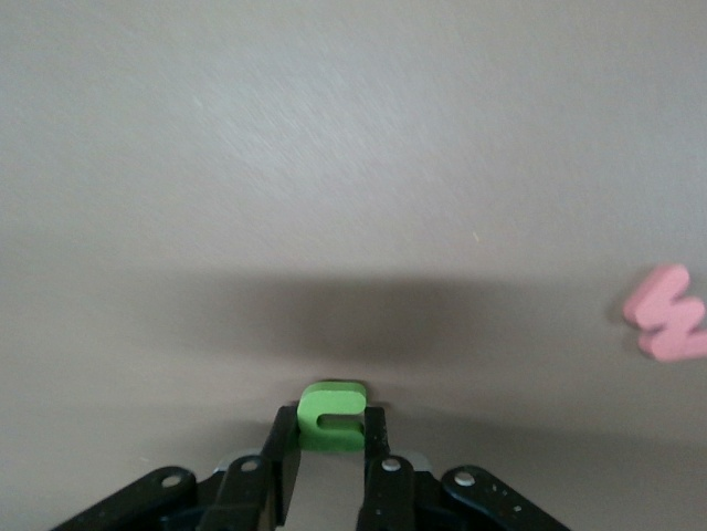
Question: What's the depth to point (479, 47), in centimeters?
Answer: 14.9 centimeters

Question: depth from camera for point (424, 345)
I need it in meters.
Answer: 0.163 meters

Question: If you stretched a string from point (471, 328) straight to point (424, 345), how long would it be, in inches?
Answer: 0.7 inches

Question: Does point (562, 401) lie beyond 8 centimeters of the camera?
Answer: yes

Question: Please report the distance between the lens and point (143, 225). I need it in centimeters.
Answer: 15.6 centimeters

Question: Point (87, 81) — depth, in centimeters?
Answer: 15.0 centimeters

